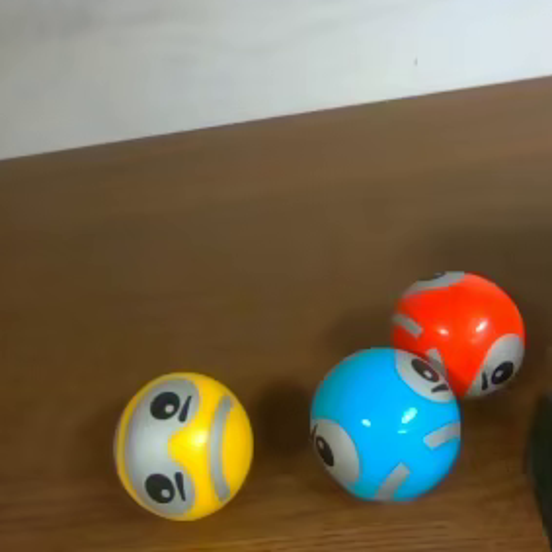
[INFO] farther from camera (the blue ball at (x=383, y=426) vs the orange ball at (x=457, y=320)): orange ball
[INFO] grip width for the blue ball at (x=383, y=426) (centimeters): 5.6
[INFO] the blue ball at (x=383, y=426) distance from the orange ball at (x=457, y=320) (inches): 2.6
